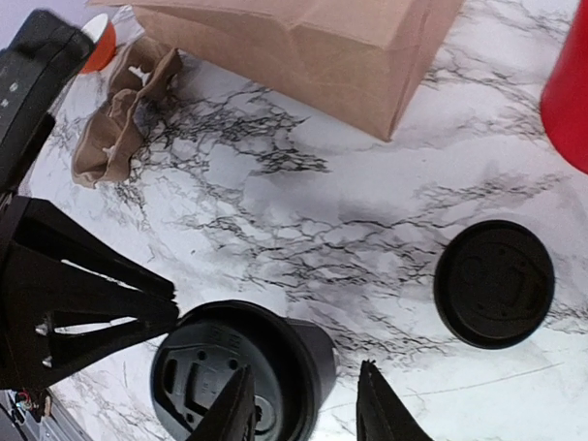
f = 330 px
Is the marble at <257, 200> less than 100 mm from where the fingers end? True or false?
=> false
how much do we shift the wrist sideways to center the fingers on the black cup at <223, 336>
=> left by 3.5 cm
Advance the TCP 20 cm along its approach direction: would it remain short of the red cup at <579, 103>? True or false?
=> false
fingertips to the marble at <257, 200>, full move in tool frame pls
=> left by 3.9 cm, down by 3.0 cm and forward by 20.5 cm
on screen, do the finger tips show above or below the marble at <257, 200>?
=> below
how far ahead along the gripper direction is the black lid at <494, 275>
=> 9.0 cm
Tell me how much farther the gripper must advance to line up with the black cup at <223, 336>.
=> 3.6 cm
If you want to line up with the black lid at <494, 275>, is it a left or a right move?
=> right
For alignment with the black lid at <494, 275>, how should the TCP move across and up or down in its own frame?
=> right by 12.4 cm and down by 3.2 cm
